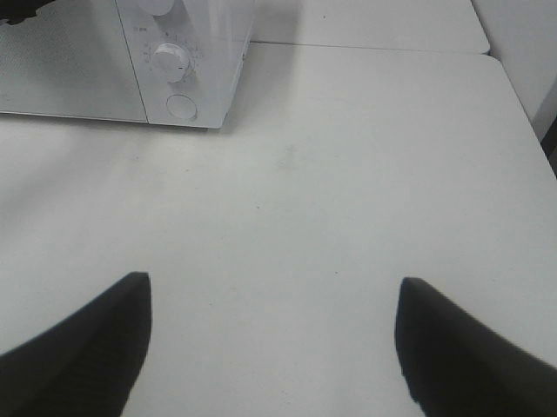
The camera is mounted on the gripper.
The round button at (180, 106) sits 51.2 cm from the camera.
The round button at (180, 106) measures 3.4 cm across.
